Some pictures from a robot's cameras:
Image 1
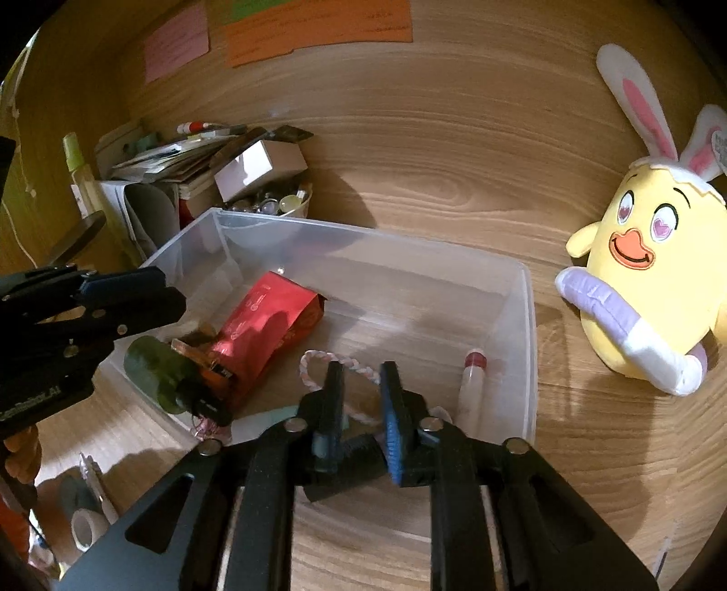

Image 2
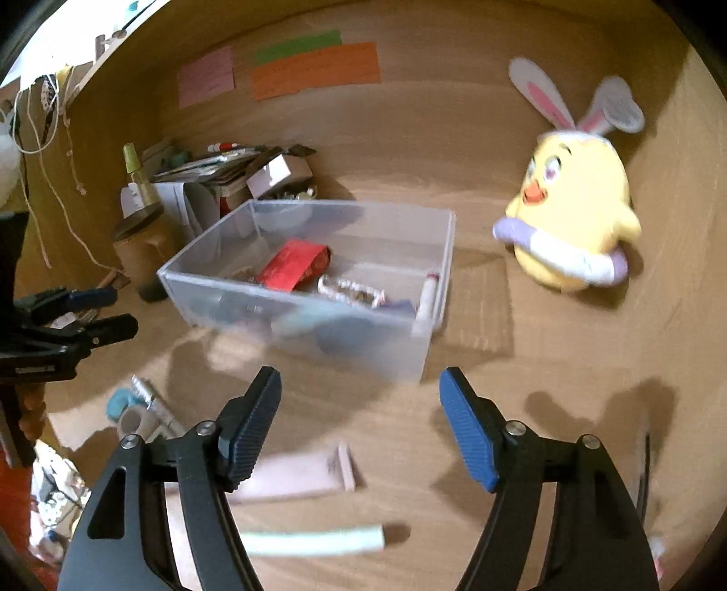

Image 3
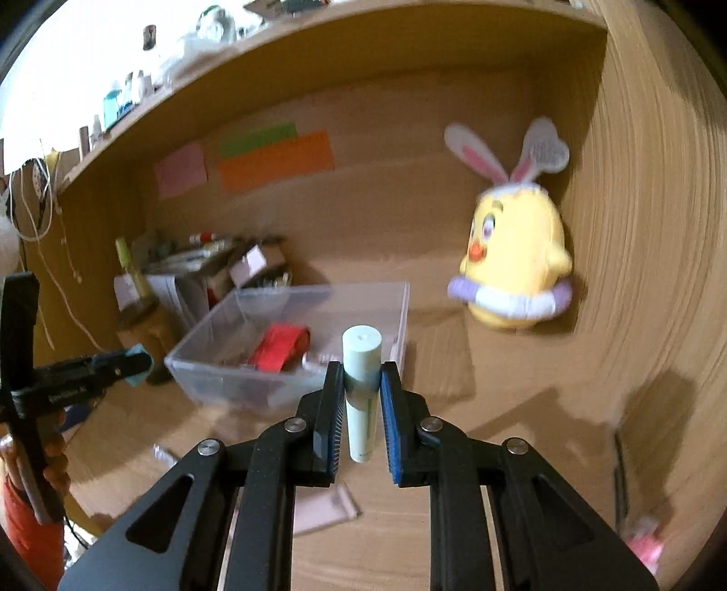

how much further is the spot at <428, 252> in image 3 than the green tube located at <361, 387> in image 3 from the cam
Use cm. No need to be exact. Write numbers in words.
thirty-two centimetres
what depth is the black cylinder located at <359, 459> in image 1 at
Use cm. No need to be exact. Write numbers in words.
twelve centimetres
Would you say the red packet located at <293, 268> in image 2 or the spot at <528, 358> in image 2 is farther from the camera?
the red packet located at <293, 268> in image 2
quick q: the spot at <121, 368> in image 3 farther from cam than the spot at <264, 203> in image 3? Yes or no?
no
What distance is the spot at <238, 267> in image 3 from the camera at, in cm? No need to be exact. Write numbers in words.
forty-two centimetres
